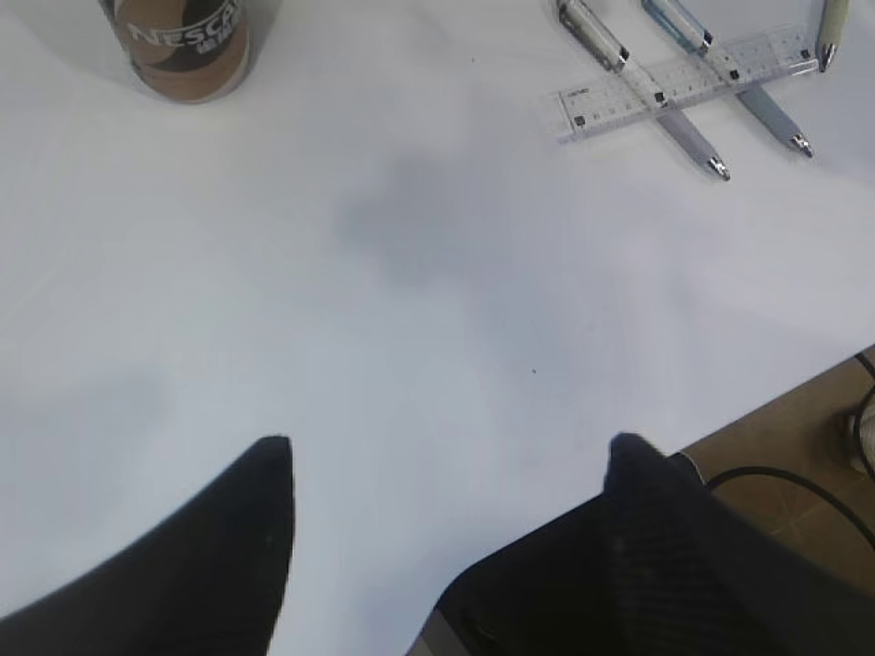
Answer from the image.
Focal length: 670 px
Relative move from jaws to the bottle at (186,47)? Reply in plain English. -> The arm brings its fingertips to the bottle at (186,47) by translating the gripper 10.9cm to the left, 7.2cm up and 20.3cm forward.
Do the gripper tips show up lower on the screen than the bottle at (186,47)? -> Yes.
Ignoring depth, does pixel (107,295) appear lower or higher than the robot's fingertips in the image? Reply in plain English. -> Pixel (107,295) is higher in the image.
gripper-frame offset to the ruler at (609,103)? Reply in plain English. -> Your fingertips get to the ruler at (609,103) if you move the hand 9.1cm to the right, 4.3cm up and 28.9cm forward.
